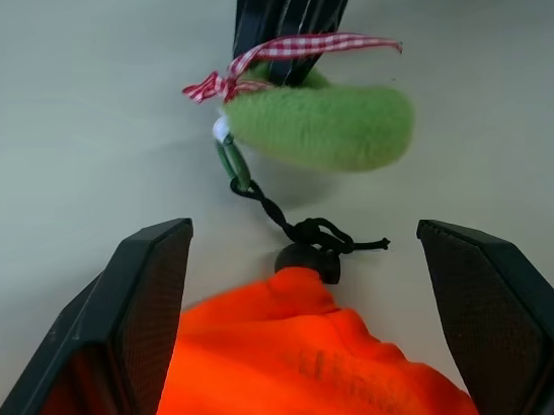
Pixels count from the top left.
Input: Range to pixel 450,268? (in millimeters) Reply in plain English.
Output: Seen from the camera, pixel 450,268 lies at a depth of 91 millimeters.
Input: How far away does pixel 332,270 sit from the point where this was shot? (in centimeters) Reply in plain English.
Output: Pixel 332,270 lies at roughly 13.8 centimeters from the camera.
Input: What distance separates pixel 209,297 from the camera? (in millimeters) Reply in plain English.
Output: The depth of pixel 209,297 is 136 millimeters.
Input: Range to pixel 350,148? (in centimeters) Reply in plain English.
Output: From where the picture was taken, pixel 350,148 is about 11.0 centimeters away.
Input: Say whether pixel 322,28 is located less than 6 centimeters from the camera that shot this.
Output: no
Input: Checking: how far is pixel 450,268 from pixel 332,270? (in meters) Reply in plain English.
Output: The direct distance between pixel 450,268 and pixel 332,270 works out to 0.051 meters.
